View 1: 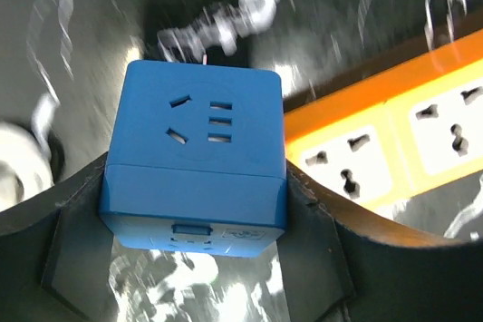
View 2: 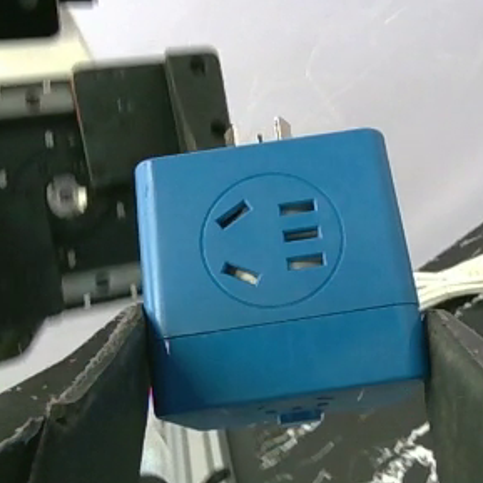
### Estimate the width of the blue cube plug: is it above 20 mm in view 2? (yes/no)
Yes

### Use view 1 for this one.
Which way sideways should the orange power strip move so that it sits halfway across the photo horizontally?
Left

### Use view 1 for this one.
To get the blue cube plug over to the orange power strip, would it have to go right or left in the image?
Right

